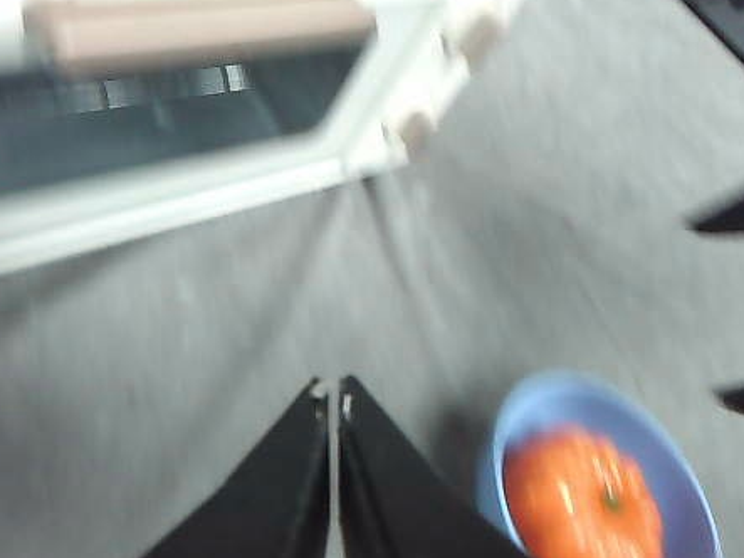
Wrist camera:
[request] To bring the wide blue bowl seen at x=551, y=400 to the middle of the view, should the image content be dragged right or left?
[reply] left
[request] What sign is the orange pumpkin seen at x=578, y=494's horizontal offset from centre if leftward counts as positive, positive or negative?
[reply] negative
